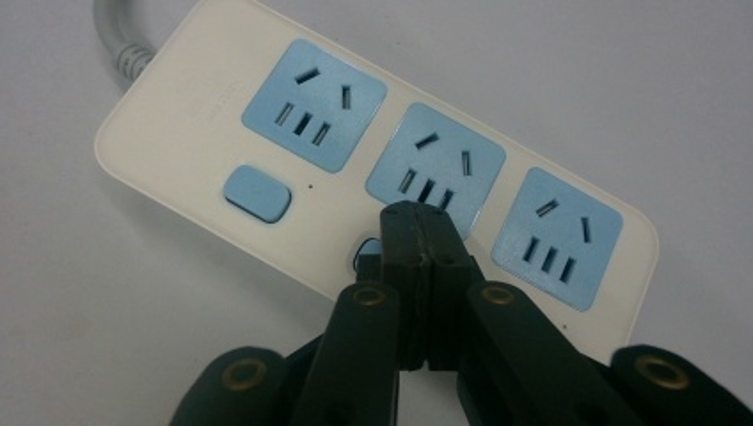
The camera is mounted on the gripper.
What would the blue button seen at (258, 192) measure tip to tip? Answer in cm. 1.9 cm
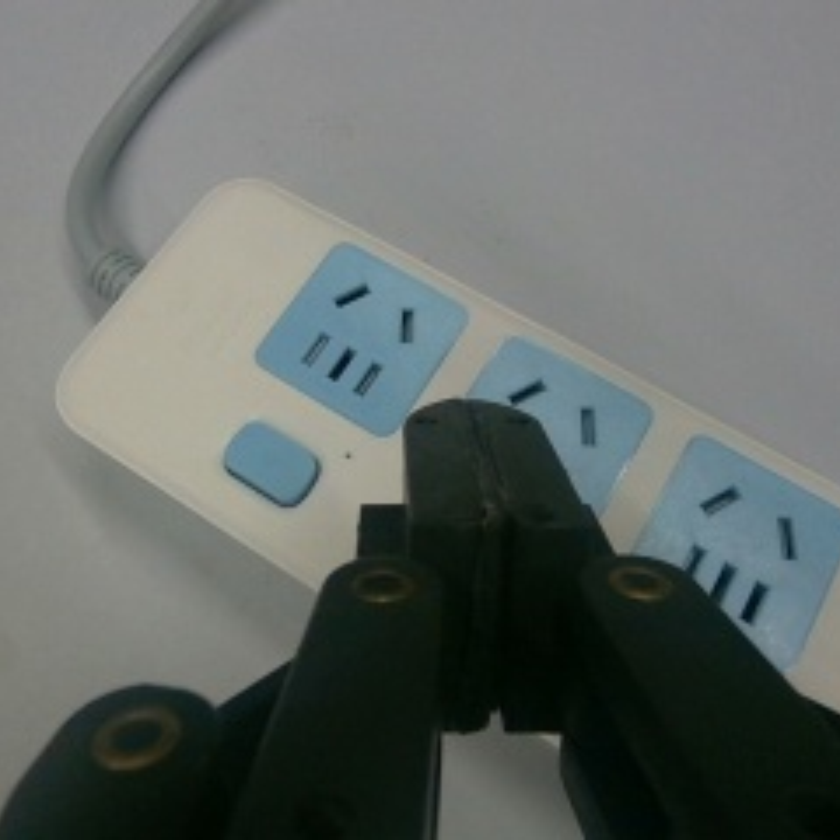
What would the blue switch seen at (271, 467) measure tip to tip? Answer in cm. 1.8 cm
